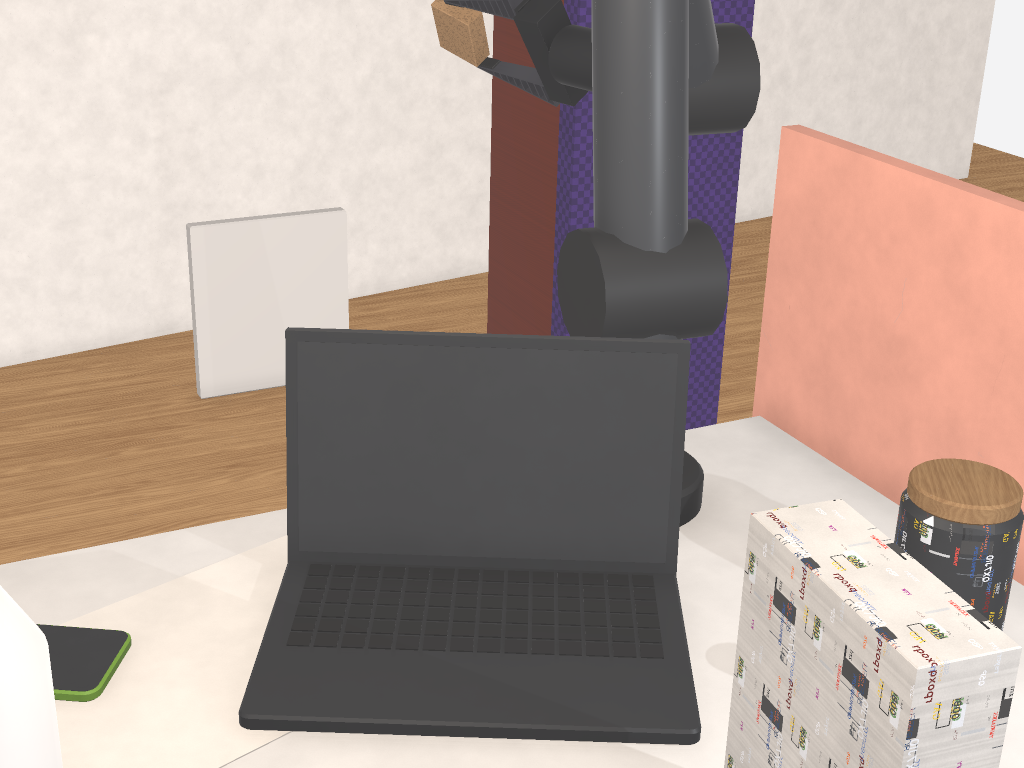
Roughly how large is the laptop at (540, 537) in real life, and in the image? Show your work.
True size ≈ 30.0 cm
Edges: (287, 528), (678, 542)
Size in the image = sqrt((678 - 287)^2 + (542 - 528)^2) = 391 px
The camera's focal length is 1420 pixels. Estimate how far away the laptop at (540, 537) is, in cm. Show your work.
Depth = focal length * true size / size in the image = 1420 * 30.0 / 391 = 109.0 cm
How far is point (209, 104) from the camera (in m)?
3.815
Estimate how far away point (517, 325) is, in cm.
341.0
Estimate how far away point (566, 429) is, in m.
1.065
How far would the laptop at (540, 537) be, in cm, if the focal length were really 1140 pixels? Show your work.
Depth = focal length * true size / size in the image = 1140 * 30.0 / 391 = 87.5 cm
